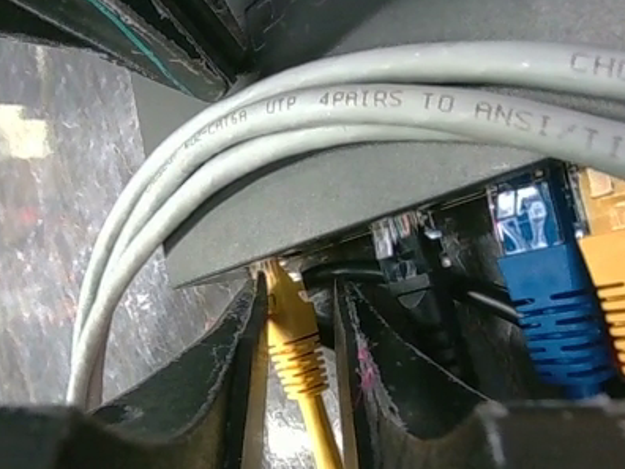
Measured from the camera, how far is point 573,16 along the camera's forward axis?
84 mm

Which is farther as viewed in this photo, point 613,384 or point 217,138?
point 217,138

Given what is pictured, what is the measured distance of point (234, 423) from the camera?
0.228 feet

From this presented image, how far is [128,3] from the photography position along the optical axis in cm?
10.4

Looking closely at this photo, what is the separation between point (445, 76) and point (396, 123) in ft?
0.034

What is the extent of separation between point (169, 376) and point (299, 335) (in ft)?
0.189

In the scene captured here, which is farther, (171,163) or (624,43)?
(171,163)

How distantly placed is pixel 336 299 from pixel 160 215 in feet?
0.171

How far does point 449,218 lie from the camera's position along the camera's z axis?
13.2 cm

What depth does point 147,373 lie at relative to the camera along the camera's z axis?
9.34 inches

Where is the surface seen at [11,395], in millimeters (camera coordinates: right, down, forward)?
(-175, 93, 360)

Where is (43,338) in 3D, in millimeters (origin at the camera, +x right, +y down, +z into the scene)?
(-137, 53, 315)

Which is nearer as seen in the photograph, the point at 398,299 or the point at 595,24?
the point at 595,24

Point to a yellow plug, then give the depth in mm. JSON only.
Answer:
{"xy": [295, 322], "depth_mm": 145}

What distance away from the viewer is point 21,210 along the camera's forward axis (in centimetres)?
32.4

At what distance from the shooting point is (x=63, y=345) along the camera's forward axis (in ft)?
0.971

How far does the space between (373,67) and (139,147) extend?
14.7 cm

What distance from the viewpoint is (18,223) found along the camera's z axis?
0.329m
